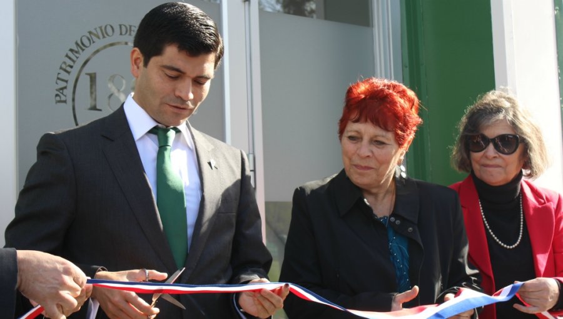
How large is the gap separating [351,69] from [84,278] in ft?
12.1

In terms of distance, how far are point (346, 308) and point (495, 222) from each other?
1.20m

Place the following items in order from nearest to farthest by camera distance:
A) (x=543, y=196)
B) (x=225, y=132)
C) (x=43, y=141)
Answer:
(x=43, y=141)
(x=543, y=196)
(x=225, y=132)

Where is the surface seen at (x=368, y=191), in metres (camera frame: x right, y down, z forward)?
(0.42, 0.15, 3.59)

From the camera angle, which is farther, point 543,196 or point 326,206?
point 543,196

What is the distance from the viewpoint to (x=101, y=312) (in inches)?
113

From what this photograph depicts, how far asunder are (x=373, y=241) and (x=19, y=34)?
2234 millimetres

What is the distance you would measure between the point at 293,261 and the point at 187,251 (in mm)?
590

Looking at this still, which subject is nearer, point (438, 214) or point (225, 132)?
point (438, 214)

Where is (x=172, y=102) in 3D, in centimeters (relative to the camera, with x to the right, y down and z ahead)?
(-45, -23, 305)

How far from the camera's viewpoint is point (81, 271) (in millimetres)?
2432

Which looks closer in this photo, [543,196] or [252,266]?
[252,266]

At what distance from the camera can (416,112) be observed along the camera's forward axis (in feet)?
11.8

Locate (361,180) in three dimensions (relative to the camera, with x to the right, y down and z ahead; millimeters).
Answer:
(379, 99, 3486)

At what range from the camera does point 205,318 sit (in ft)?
9.73

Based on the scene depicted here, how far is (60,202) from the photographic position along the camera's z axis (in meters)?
2.76

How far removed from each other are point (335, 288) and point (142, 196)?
3.31 ft

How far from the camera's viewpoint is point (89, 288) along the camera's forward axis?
253 centimetres

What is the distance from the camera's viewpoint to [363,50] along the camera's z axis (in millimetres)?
5809

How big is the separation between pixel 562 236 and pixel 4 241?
2.95 meters

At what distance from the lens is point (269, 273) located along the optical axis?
205 inches

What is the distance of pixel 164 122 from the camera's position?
3.08m

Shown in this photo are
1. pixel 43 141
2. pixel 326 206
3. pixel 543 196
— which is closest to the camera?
pixel 43 141
